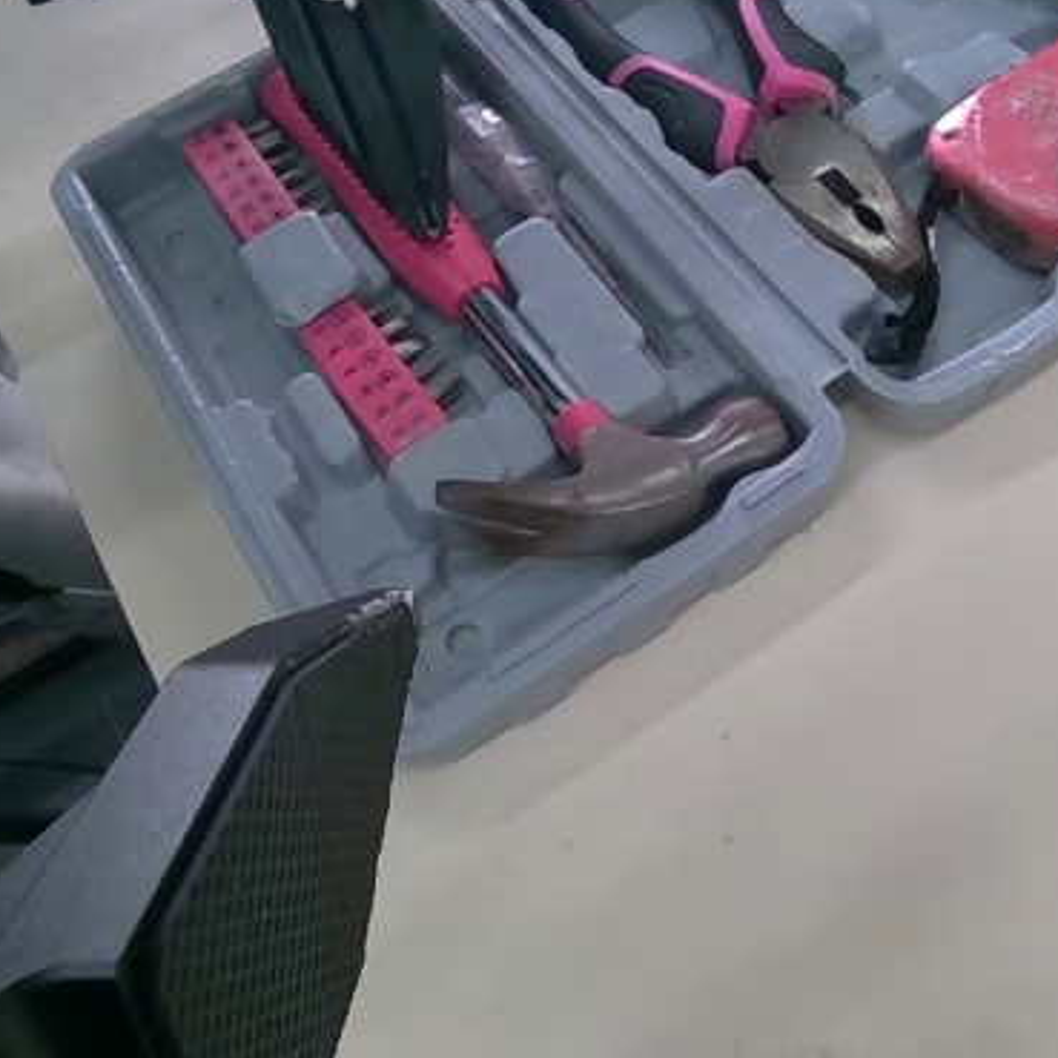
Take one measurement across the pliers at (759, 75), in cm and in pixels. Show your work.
True size ≈ 4.7 cm
Edges: (681, 154), (805, 30)
Size in pixels = √((805 − 681)² + (154 − 30)²) = 175 px
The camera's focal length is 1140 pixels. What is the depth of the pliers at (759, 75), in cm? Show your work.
Distance from the camera = focal length × true size / size in pixels = 1140 × 4.7 / 175 = 30.6 cm
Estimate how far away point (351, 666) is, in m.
0.086
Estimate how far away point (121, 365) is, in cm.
29.1
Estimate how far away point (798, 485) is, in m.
0.234
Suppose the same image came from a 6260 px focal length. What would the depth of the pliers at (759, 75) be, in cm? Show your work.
Distance from the camera = focal length × true size / size in pixels = 6260 × 4.7 / 175 = 168.1 cm
